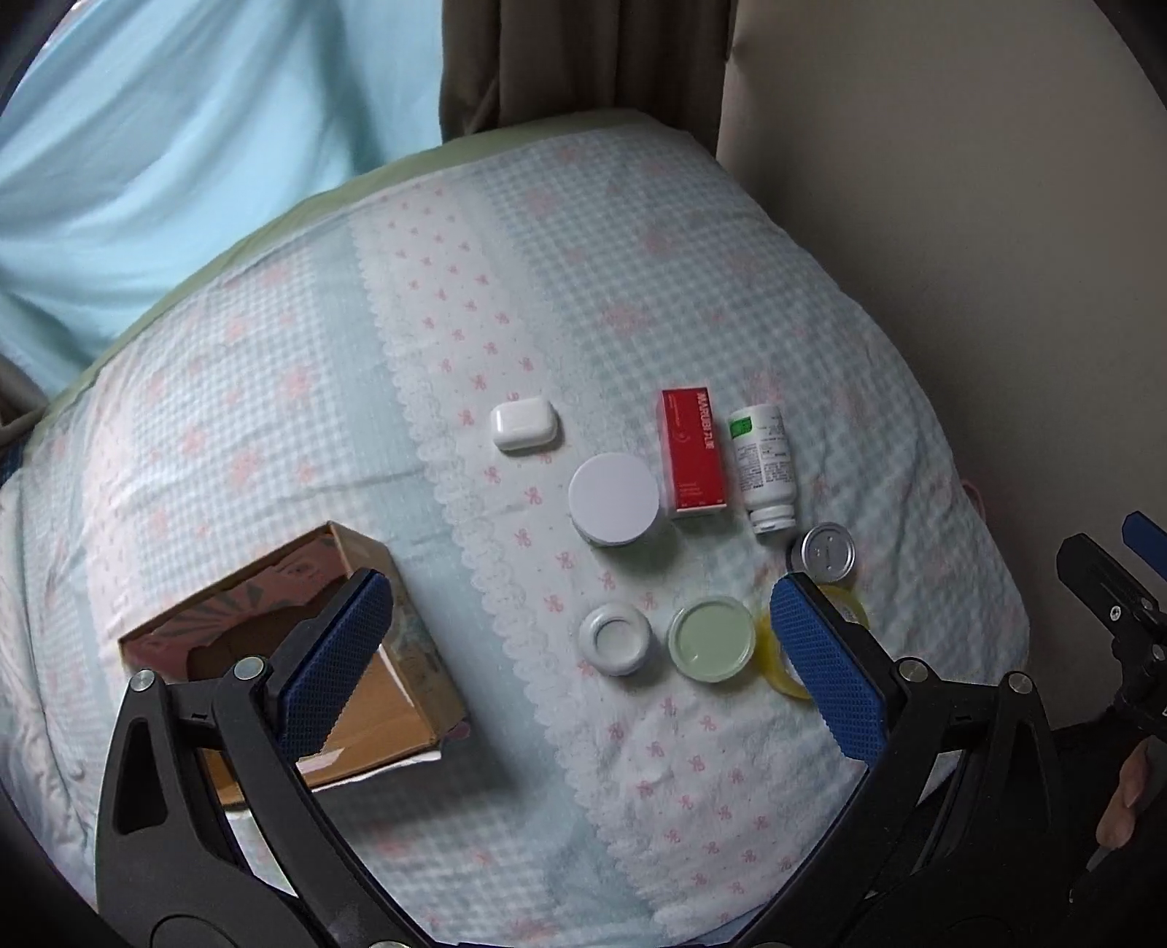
- Where the red carton @ <694, 482> currently is, that's where the cardboard box @ <399, 712> should go; what's the move in the camera's left/right, up/down and forward/back directions?
- 242 millimeters to the right, 196 millimeters up and 38 millimeters forward
- Does the red carton @ <694, 482> measure less than 20 millimeters in width? (yes/no)
- no
